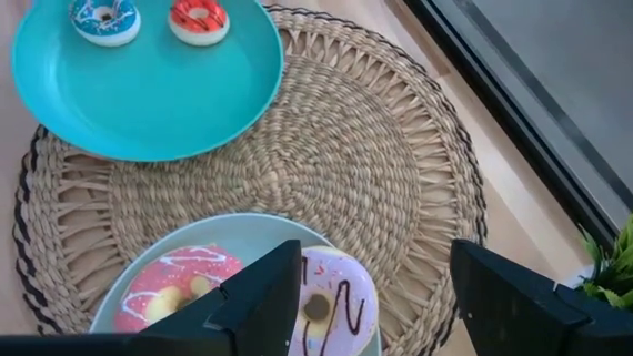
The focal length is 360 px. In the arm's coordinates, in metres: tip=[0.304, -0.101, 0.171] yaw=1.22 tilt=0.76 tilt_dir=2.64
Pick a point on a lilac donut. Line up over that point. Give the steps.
Lilac donut: pixel (329, 308)
Going straight down, the gripper lands at: (337, 304)
Offset right in the image ≈ -0.004 m
Offset up in the image ≈ -0.003 m
Image right, in the arm's axes = (cos(yaw), sin(yaw)) = (cos(1.22), sin(1.22)) = (0.344, 0.939)
Image up, in the arm's axes = (-sin(yaw), cos(yaw)) = (-0.939, 0.344)
Move = offset right * image right + offset up * image up = -0.004 * (0.344, 0.939) + (-0.003) * (-0.939, 0.344) = (0.001, -0.005) m
New position = tip + move = (0.304, -0.101) + (0.001, -0.005) = (0.305, -0.106) m
Length of the move = sqrt(0.001^2 + (-0.005)^2) = 0.005 m
Already lined up (within 0.02 m)? 0.005 < 0.02, so yes
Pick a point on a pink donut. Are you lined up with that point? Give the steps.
Pink donut: pixel (174, 291)
Going straight down, the gripper lands at: (337, 304)
Offset right in the image ≈ -0.102 m
Offset up in the image ≈ 0.006 m
Image right, in the arm's axes = (cos(yaw), sin(yaw)) = (cos(1.22), sin(1.22)) = (0.344, 0.939)
Image up, in the arm's axes = (-sin(yaw), cos(yaw)) = (-0.939, 0.344)
Move = offset right * image right + offset up * image up = -0.102 * (0.344, 0.939) + 0.006 * (-0.939, 0.344) = (-0.041, -0.094) m
New position = tip + move = (0.304, -0.101) + (-0.041, -0.094) = (0.263, -0.195) m
Length of the move = sqrt((-0.041)^2 + (-0.094)^2) = 0.103 m
Lined up (within 0.02 m)? 0.103 >= 0.02, so no
